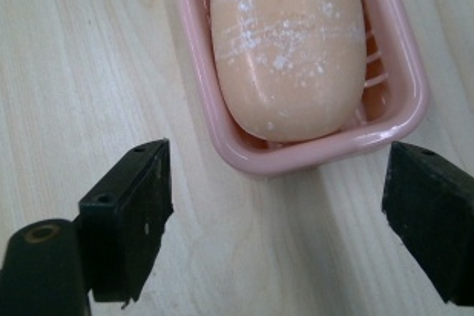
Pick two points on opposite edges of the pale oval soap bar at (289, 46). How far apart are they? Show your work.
Real span ≈ 5.6 cm
Endpoints: (213, 46), (364, 46)
Apparent span = 364 - 213 = 151 px
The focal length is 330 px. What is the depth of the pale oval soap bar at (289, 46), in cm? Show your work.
Depth = focal length · real span / apparent span = 330 · 5.6 / 151 = 12.2 cm
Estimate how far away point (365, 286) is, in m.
0.149
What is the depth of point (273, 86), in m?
0.118
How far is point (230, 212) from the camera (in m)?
0.158
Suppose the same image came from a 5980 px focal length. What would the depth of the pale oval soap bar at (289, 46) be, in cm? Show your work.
Depth = focal length · real span / apparent span = 5980 · 5.6 / 151 = 221.8 cm
